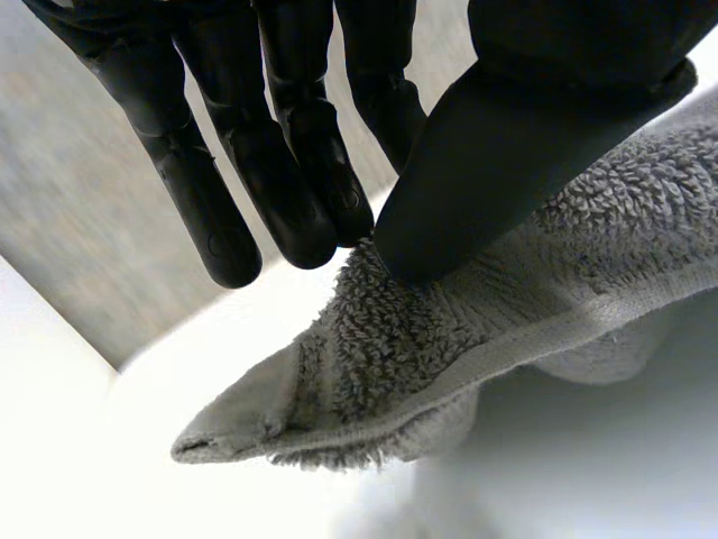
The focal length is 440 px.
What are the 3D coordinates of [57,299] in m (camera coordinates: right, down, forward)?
(-0.473, 0.041, 0.683)

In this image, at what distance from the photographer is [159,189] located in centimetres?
68.6

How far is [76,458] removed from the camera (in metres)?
0.52

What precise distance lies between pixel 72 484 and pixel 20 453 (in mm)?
66

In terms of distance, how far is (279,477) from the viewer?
0.34 m

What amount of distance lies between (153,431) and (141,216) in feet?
1.14

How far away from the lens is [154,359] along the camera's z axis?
68.3cm

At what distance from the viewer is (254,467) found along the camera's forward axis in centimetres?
36.1

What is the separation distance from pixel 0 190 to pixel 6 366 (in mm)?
270

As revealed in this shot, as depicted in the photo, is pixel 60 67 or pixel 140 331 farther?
pixel 140 331

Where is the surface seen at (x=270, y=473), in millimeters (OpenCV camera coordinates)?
(-70, 158, 345)

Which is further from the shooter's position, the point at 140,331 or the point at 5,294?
the point at 140,331

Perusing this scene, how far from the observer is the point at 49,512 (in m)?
0.44

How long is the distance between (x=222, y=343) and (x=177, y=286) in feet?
0.63

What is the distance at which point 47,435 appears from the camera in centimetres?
50.1

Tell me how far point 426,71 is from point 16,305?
2.401 feet

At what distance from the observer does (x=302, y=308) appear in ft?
1.86

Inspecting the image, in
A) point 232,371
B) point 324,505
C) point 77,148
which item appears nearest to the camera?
point 324,505

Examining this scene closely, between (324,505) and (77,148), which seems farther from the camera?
(77,148)

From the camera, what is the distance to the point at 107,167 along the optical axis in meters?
0.66

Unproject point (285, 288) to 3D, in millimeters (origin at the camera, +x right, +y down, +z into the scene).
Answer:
(-110, 22, 651)

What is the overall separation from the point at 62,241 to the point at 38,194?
0.07m

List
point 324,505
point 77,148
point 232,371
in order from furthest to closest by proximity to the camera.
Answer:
point 77,148 → point 232,371 → point 324,505
